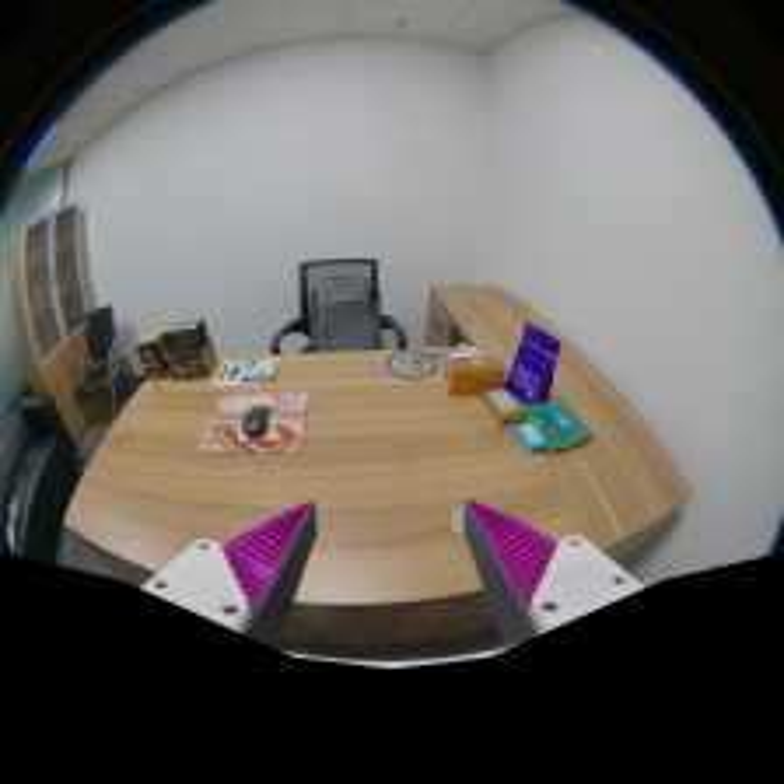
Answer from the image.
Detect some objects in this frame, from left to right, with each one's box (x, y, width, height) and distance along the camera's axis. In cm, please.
1. mouse pad: [200, 392, 108, 63]; 72.5 cm
2. black computer mouse: [242, 406, 31, 32]; 62.7 cm
3. black chair: [270, 259, 136, 95]; 144.4 cm
4. mouse pad: [382, 346, 73, 36]; 91.4 cm
5. wooden cabinet: [427, 290, 42, 56]; 143.1 cm
6. orange cardboard box: [444, 357, 64, 39]; 75.4 cm
7. small blue packet: [504, 322, 56, 84]; 73.3 cm
8. small blue packet: [514, 424, 32, 28]; 64.4 cm
9. green packet: [525, 399, 67, 53]; 63.7 cm

